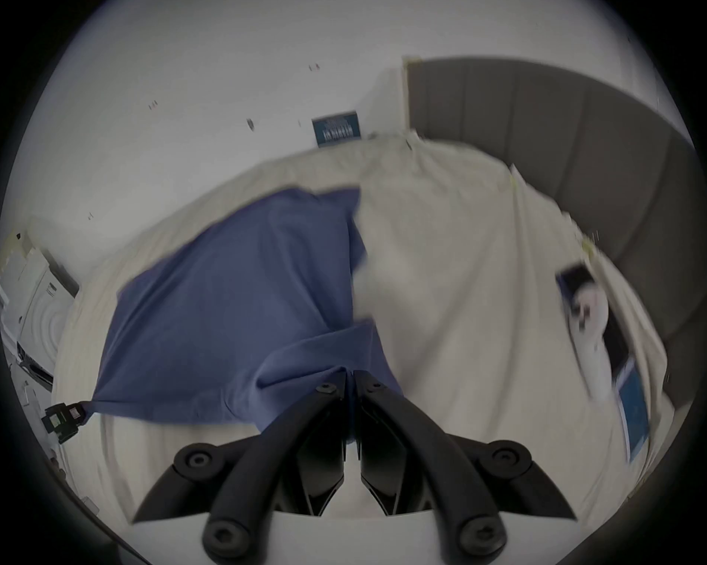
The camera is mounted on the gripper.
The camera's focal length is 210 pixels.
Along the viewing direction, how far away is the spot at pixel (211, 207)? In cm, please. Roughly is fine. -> 49 cm
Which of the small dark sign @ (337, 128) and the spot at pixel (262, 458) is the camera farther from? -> the small dark sign @ (337, 128)
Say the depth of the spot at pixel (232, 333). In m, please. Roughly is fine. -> 0.20 m
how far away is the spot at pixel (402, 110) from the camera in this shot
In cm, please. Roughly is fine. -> 66 cm
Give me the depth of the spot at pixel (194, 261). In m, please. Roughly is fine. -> 0.27 m
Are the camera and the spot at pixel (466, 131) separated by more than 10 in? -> yes
